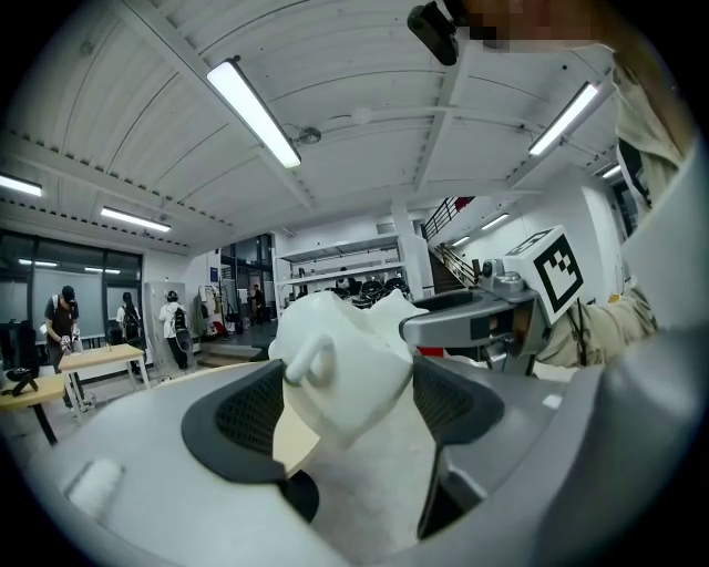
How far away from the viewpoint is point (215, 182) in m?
1.771

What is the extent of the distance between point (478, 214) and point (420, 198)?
3.308 m

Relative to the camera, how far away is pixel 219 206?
237.1 centimetres

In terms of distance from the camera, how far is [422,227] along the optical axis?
24.434ft

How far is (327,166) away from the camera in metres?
2.085

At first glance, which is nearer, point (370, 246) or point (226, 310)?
point (370, 246)

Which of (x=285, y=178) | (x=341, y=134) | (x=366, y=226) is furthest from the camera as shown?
(x=366, y=226)

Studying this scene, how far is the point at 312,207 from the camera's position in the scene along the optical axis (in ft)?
9.520

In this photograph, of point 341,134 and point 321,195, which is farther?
point 321,195

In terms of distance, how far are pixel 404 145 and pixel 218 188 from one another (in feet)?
9.028

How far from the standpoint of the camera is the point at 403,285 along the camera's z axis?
2.153 meters

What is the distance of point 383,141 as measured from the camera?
1.715 metres

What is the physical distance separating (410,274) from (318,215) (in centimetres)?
199.2

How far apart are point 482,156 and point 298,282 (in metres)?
3.603

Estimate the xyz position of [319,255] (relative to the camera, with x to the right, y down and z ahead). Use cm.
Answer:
(-57.4, -46.2, 283.5)

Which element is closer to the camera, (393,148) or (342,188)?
(393,148)

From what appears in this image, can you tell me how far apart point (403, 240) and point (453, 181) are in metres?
1.738

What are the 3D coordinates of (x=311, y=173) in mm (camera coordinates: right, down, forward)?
(-600, -1596, 2164)

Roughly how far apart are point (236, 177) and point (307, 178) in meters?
1.037

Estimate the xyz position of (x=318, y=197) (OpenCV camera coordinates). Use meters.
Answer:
(-0.633, -1.560, 2.864)

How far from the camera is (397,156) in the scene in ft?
6.617

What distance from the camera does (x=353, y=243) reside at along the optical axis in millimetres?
2406

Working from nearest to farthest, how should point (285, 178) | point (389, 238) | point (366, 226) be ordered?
point (285, 178) < point (389, 238) < point (366, 226)
